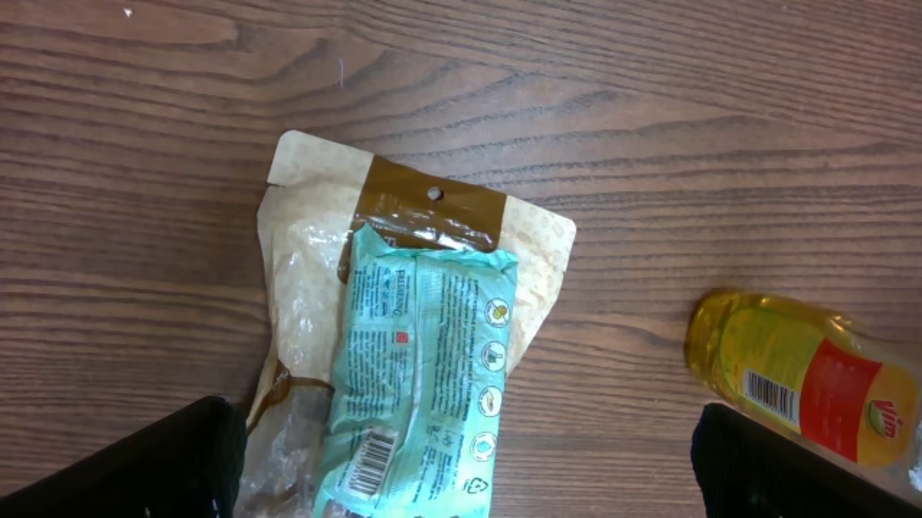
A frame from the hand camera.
How far left or right of the fingertips is the bottle? In mm, please.
Answer: 153 mm to the right
How far left or right of the fingertips is the teal pouch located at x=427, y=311? In mm, please.
Answer: 14 mm to the left
How far ahead, along the approach direction, is the bottle from the gripper fingers? In mm, please.
Answer: roughly 87 mm
